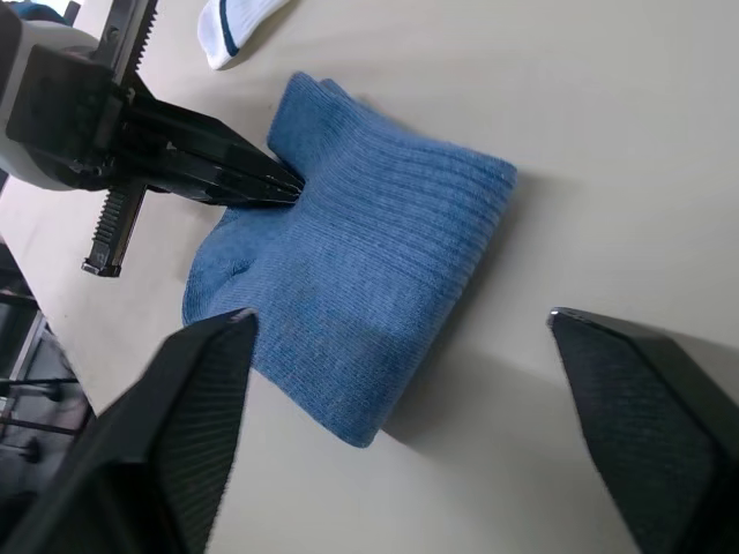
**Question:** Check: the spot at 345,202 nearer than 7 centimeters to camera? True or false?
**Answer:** false

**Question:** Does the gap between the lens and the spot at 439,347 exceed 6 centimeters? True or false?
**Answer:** true

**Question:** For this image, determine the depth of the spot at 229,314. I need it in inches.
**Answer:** 3.7 inches from the camera.

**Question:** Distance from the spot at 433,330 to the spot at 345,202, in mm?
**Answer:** 51 millimeters or so.

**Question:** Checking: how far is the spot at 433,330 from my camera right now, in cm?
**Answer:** Close to 11.5 centimeters.

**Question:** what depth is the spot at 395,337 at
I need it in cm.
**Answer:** Roughly 11.6 centimeters.

